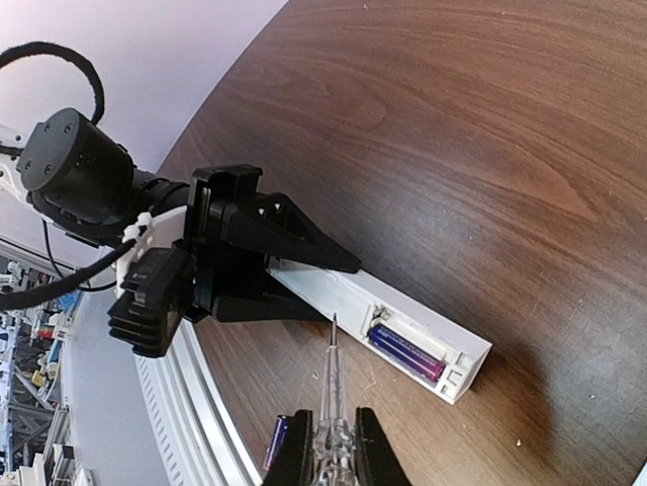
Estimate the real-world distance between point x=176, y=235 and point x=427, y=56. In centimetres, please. They're about 24.8 cm apart.
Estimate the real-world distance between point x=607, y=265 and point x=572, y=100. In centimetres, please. They're about 11.0 cm apart.
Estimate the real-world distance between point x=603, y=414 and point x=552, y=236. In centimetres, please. They're about 9.6 cm apart.
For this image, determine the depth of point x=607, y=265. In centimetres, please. About 13.3 cm.
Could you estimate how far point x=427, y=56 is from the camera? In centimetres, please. It's 26.3 cm away.
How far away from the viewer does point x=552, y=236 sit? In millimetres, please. It's about 157 mm away.
